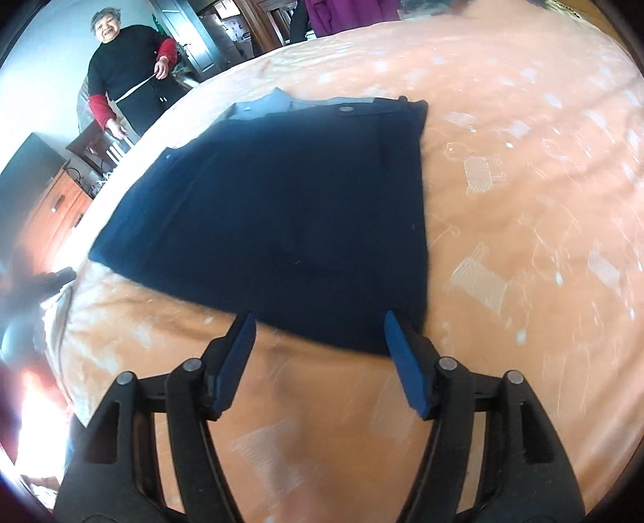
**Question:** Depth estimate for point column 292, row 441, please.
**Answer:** 0.114m

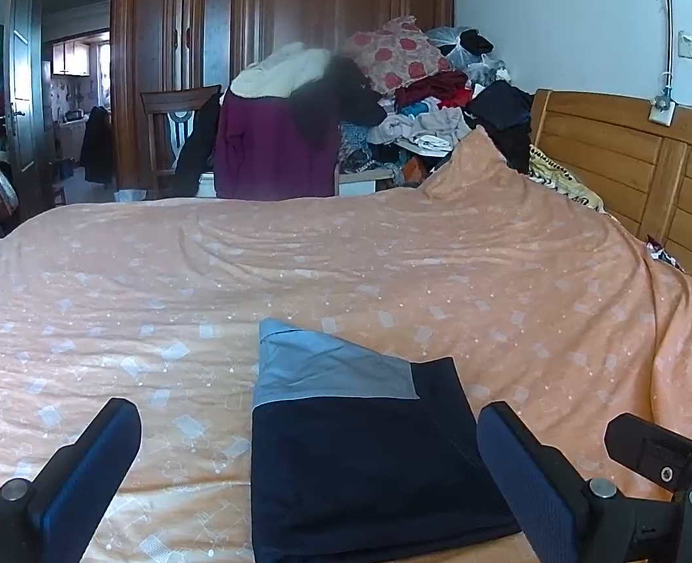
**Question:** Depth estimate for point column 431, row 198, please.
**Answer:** 1.361m

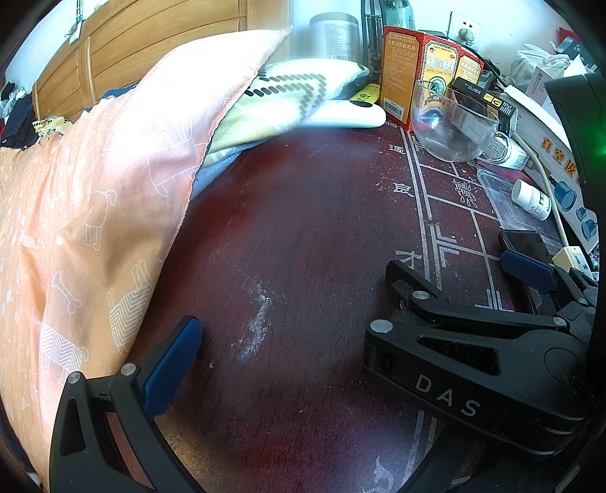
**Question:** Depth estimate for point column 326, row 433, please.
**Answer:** 0.071m

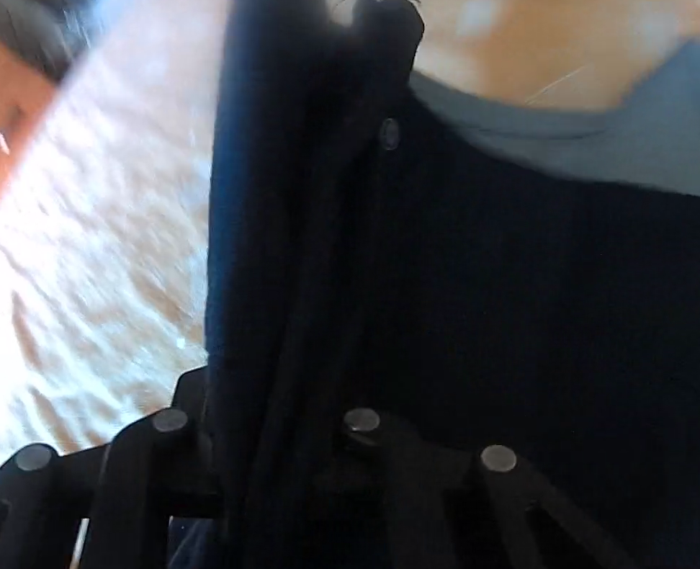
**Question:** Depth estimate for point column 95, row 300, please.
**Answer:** 0.310m

